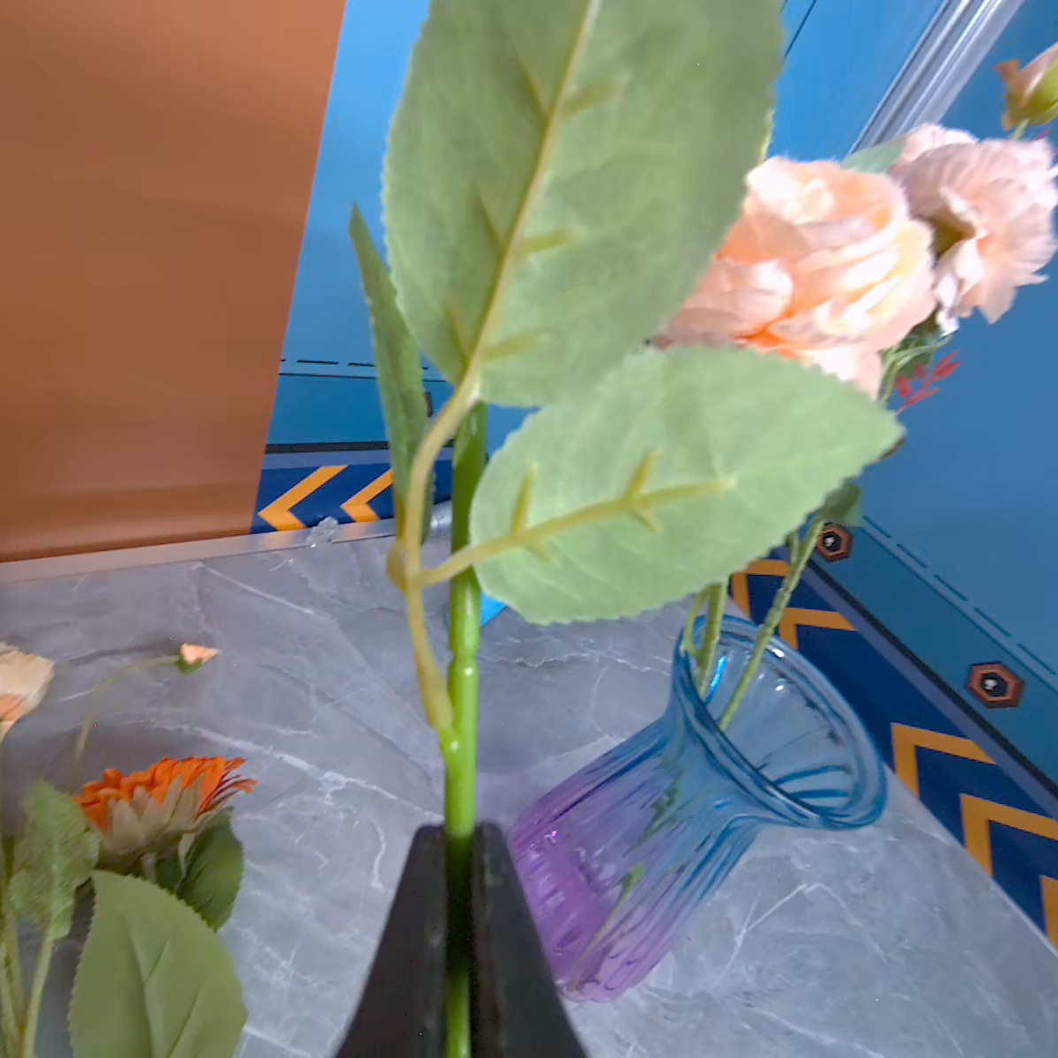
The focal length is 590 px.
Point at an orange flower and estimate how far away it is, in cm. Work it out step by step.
Pixel: (148, 809)
Edge pixels: (160, 761), (176, 844)
Size in the image = √((176 − 160)² + (844 − 761)²) = 85 px
True size ≈ 4.3 cm
Distance = focal length × true size ÷ size in the image = 590 × 4.3 ÷ 85 = 29.8 cm
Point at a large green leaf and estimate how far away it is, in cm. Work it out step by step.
Pixel: (154, 1004)
Edge pixels: (78, 964), (231, 964)
Size in the image = 231 − 78 = 153 px
True size ≈ 6.4 cm
Distance = focal length × true size ÷ size in the image = 590 × 6.4 ÷ 153 = 24.7 cm
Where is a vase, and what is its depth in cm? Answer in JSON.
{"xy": [630, 843], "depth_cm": 30.4}
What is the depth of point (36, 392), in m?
0.38
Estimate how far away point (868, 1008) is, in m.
0.42
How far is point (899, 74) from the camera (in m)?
0.60
